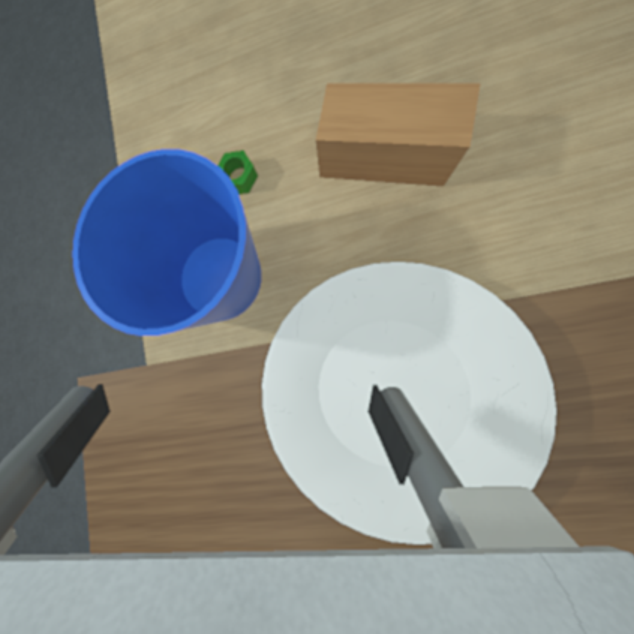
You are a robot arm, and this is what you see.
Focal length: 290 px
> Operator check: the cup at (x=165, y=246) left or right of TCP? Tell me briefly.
In the photo, the cup at (x=165, y=246) is found to the left of the gripper.
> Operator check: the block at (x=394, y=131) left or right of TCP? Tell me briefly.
In the photo, the block at (x=394, y=131) is found to the right of the gripper.
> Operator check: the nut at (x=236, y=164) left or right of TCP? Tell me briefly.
In the photo, the nut at (x=236, y=164) is found to the left of the gripper.
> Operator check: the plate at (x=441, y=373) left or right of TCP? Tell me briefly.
In the photo, the plate at (x=441, y=373) is found to the right of the gripper.
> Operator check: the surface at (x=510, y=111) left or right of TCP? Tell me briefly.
In the photo, the surface at (x=510, y=111) is found to the right of the gripper.
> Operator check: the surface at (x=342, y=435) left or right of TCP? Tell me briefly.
In the photo, the surface at (x=342, y=435) is found to the right of the gripper.
